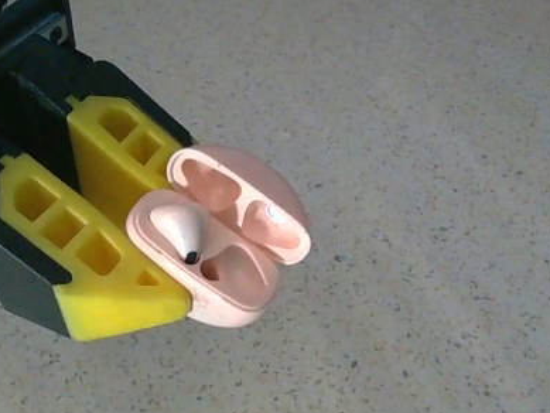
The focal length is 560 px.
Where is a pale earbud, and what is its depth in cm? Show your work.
Pixel: (180, 224)
Edge pixels: (169, 241), (206, 211)
Apparent size = √((206 − 169)² + (241 − 211)²) = 48 px
Physical size ≈ 1.3 cm
Depth = focal length × physical size / apparent size = 560 × 1.3 / 48 = 15.2 cm
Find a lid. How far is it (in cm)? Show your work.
Pixel: (243, 193)
Edge pixels: (183, 148), (310, 241)
Apparent size = √((310 − 183)² + (241 − 148)²) = 157 px
Physical size ≈ 4.4 cm
Depth = focal length × physical size / apparent size = 560 × 4.4 / 157 = 15.7 cm
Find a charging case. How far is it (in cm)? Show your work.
Pixel: (259, 218)
Edge pixels: (181, 282), (269, 166)
Apparent size = √((269 − 181)² + (282 − 166)²) = 146 px
Physical size ≈ 4.1 cm
Depth = focal length × physical size / apparent size = 560 × 4.1 / 146 = 15.7 cm
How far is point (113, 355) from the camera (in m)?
0.292
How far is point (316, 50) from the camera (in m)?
0.486
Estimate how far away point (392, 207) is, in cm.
36.2
